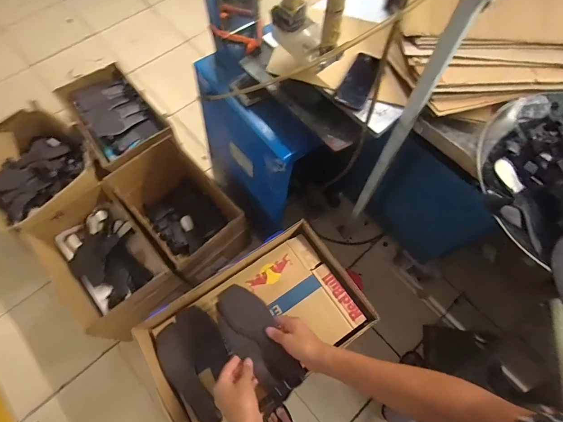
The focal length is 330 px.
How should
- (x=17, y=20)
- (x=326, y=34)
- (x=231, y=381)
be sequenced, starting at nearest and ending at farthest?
1. (x=231, y=381)
2. (x=326, y=34)
3. (x=17, y=20)

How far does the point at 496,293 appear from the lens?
1384 mm

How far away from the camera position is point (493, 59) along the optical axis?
2.422 ft

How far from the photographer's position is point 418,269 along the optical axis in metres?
1.414

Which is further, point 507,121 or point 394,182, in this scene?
point 394,182

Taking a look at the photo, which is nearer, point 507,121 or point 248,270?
point 507,121

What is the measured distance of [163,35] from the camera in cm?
191.0

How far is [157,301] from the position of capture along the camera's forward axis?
1203 mm

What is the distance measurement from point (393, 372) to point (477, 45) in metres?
0.707

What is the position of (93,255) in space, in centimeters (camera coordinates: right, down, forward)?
(-72.2, 17.0, 129.2)

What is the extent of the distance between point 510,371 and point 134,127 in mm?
1811

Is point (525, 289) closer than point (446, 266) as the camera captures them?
Yes

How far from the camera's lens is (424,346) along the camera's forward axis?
1357 millimetres

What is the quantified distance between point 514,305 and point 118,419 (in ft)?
5.172

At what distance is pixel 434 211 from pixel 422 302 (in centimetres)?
39.6

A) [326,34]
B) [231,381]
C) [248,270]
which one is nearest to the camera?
[231,381]

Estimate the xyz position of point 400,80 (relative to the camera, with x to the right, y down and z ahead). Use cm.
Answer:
(27.2, -30.0, 75.8)

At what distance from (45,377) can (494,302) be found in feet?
5.945

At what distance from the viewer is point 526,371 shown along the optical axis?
1.303 m

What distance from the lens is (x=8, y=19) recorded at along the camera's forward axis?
198.5cm

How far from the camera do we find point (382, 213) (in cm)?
149.3

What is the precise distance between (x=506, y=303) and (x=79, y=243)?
172.5 centimetres

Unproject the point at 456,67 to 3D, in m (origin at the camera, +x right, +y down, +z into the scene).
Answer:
(0.418, -0.342, 0.788)
